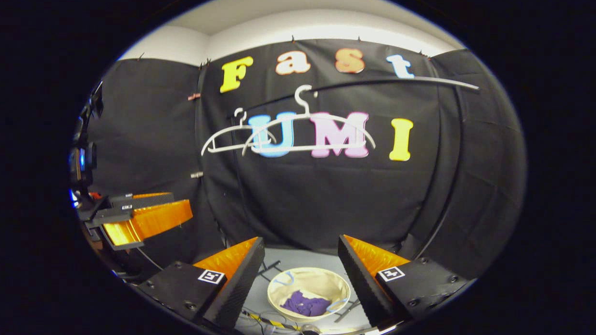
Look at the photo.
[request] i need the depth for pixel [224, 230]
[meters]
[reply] About 1.158 m
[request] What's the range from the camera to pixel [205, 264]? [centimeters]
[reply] About 7.5 cm
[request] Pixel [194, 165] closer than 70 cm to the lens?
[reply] No
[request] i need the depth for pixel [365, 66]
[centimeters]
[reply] About 70.2 cm
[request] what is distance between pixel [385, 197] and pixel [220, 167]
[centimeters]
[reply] About 119.9 cm
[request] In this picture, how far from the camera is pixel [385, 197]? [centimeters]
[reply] About 88.9 cm
